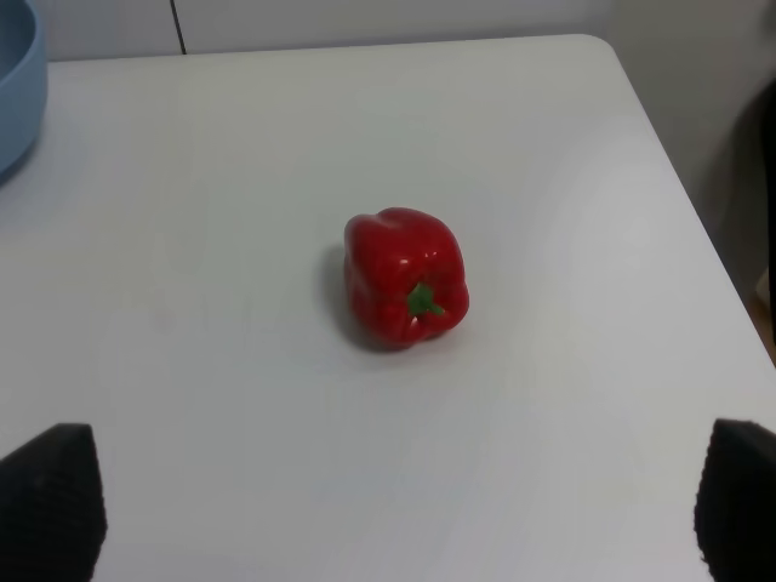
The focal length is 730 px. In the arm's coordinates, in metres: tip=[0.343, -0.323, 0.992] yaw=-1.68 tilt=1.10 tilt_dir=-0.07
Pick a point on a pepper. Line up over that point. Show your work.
Pepper: pixel (404, 278)
Going straight down, the gripper lands: below the picture
Error right in the picture ≈ -0.011 m
Error up in the picture ≈ 0.227 m
Picture right, in the arm's axes = (cos(yaw), sin(yaw)) = (cos(-1.68), sin(-1.68)) = (-0.109, -0.994)
Picture up, in the arm's axes = (-sin(yaw), cos(yaw)) = (0.994, -0.109)
Move = error right * picture right + error up * picture up = -0.011 * (-0.109, -0.994) + 0.227 * (0.994, -0.109) = (0.227, -0.014) m
Target = tip + move = (0.343, -0.323) + (0.227, -0.014) = (0.570, -0.337) m
Length of the move = sqrt(0.227^2 + (-0.014)^2) = 0.227 m
Already lined up (within 0.02 m)? 0.227 >= 0.02, so no
